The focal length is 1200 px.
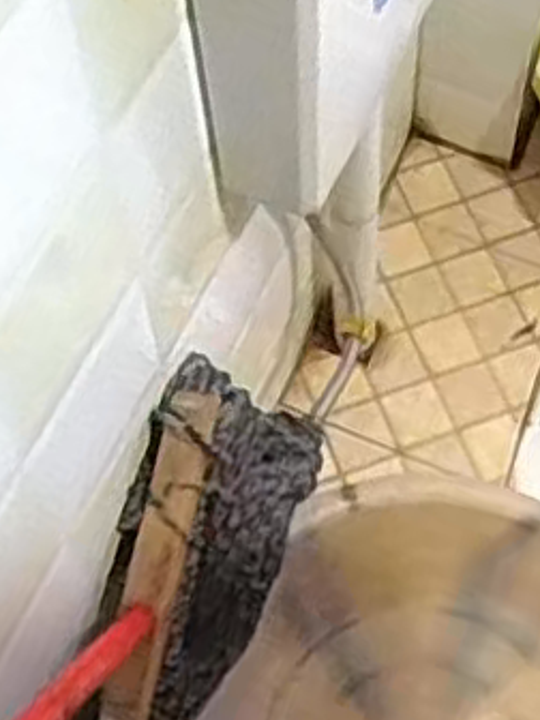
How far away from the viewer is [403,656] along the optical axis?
126.0 centimetres

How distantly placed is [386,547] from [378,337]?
282mm

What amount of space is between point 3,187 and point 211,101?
0.791 ft

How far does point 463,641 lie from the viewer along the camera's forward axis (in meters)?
1.264

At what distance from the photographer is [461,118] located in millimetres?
1472

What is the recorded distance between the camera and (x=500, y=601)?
4.157ft

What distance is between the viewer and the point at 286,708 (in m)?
1.229

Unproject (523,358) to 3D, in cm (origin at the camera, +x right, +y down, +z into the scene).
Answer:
(30.0, -0.1, 141.6)

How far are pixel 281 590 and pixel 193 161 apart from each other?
524 mm

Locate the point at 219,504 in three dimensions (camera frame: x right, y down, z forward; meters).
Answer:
(-0.039, 0.113, 1.001)

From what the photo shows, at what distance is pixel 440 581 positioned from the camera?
126.2 cm

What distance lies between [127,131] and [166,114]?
32 millimetres

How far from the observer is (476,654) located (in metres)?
1.262

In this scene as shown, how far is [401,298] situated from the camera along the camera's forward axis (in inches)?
56.72

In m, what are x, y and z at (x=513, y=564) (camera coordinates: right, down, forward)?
(0.243, 0.201, 1.224)

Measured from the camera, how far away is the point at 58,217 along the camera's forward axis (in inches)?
27.30
